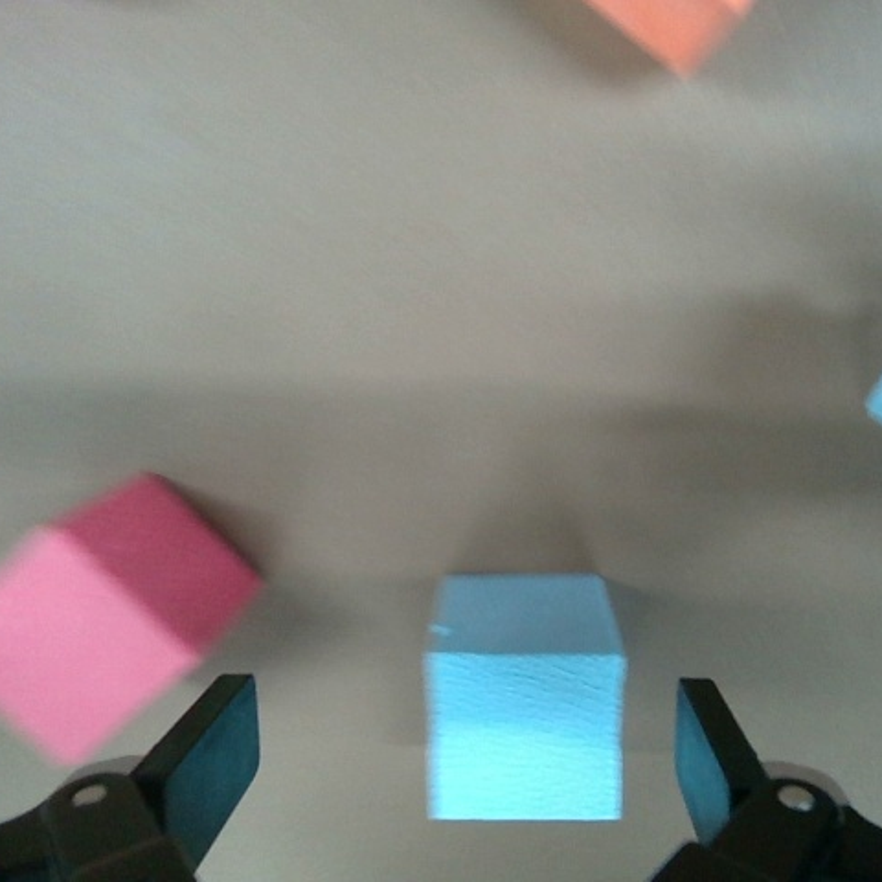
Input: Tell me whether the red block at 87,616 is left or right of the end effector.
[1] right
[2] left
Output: [2]
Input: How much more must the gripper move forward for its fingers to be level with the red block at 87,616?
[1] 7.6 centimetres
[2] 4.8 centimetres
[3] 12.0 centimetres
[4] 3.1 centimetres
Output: [2]
